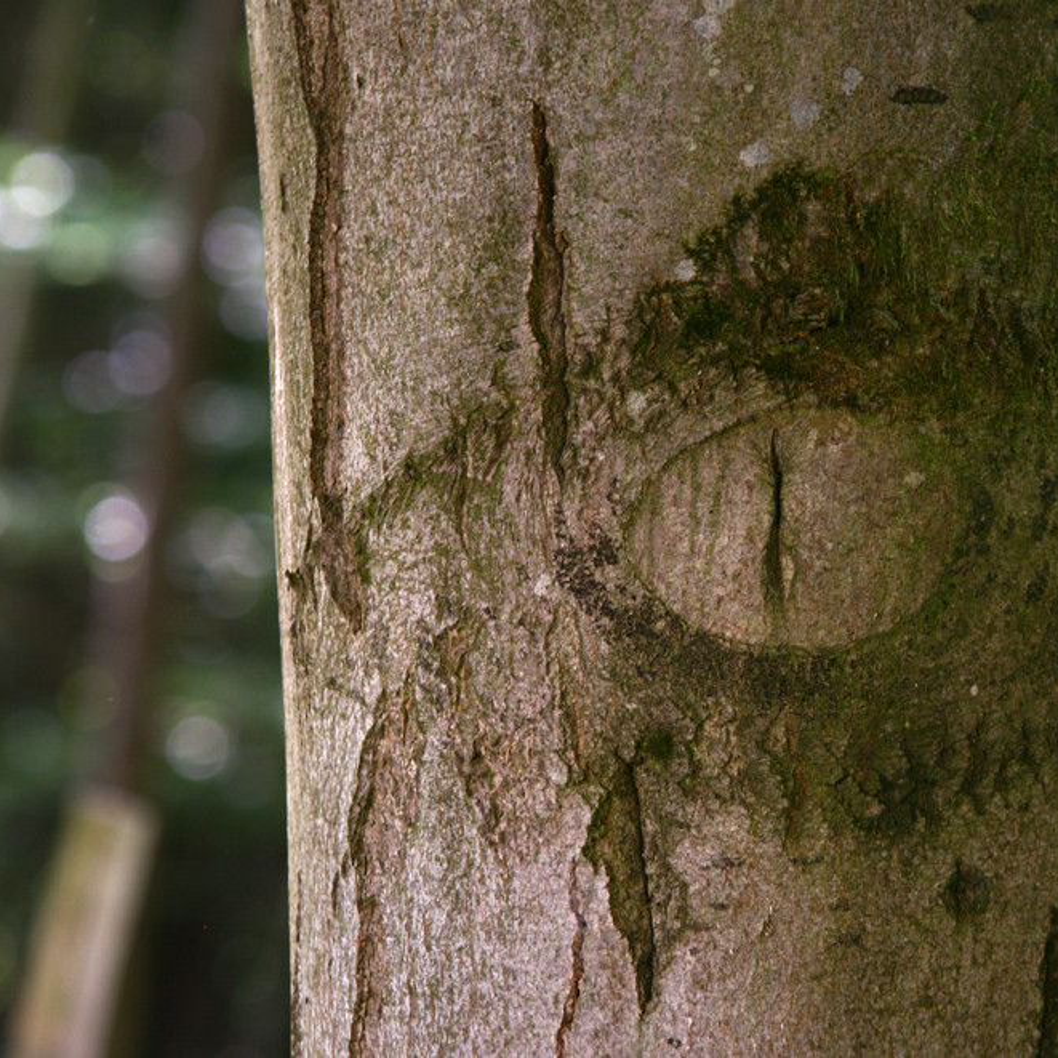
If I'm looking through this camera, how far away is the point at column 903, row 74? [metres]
0.568
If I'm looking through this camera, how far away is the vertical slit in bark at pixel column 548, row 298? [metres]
0.574
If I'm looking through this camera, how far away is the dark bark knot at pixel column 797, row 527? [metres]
0.561
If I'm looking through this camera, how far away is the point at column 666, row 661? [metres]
0.564
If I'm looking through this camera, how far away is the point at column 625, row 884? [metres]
0.564
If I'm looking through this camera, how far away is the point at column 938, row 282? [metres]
0.569
